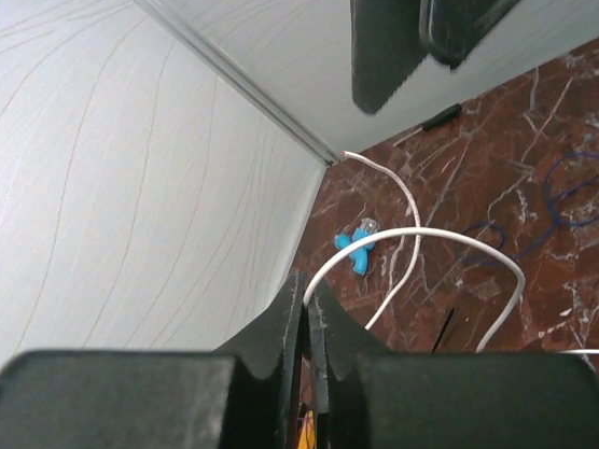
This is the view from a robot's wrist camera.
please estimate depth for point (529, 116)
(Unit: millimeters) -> 569 millimetres
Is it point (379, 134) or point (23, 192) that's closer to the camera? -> Point (23, 192)
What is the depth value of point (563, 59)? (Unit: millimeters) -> 581 millimetres
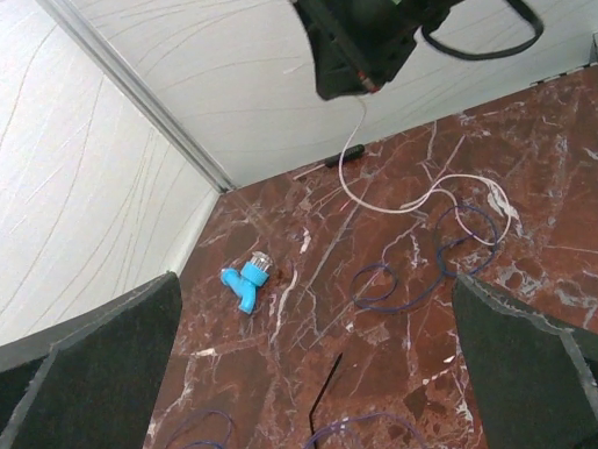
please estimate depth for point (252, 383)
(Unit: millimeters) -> 549 millimetres
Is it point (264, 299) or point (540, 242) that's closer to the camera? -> Point (540, 242)
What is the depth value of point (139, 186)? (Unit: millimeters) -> 843 millimetres
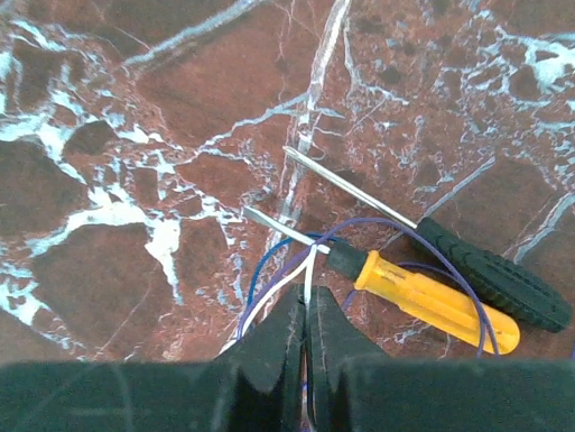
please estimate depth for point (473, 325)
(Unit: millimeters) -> 178 millimetres
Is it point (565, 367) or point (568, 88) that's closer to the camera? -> Point (565, 367)
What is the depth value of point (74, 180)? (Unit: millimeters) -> 229 millimetres
